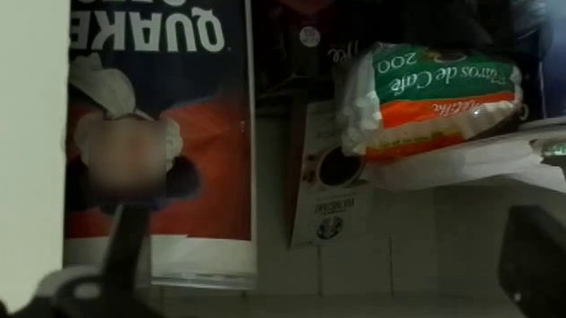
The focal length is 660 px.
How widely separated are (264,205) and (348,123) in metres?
0.168

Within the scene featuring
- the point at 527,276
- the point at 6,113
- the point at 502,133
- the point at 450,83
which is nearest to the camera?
the point at 527,276

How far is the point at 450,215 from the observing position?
0.664 metres

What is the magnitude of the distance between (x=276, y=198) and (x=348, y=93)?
0.576 ft

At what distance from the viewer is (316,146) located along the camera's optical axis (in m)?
0.606

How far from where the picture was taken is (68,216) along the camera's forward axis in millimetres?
295

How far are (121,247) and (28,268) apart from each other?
13.8cm

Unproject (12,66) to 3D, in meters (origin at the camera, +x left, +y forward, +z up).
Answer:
(0.108, 0.249, 0.037)

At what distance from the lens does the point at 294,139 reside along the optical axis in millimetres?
607

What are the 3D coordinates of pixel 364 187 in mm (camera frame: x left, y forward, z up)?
(-76, 645, -27)

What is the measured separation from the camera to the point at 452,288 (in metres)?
0.655

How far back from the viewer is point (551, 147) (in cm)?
41.8

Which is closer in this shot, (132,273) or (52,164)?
(132,273)

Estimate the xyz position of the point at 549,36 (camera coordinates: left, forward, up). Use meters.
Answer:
(-0.186, 0.492, 0.087)

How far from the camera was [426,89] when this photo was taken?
437 millimetres

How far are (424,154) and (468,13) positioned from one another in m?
0.107

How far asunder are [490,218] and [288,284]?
0.630 feet

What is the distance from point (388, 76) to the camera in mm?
445

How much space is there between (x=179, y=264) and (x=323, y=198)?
33.7 cm

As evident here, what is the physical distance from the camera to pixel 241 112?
0.346m

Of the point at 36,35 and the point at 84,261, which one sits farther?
the point at 84,261

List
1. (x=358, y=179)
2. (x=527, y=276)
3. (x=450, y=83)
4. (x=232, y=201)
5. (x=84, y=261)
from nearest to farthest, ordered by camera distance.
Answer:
1. (x=527, y=276)
2. (x=84, y=261)
3. (x=232, y=201)
4. (x=450, y=83)
5. (x=358, y=179)
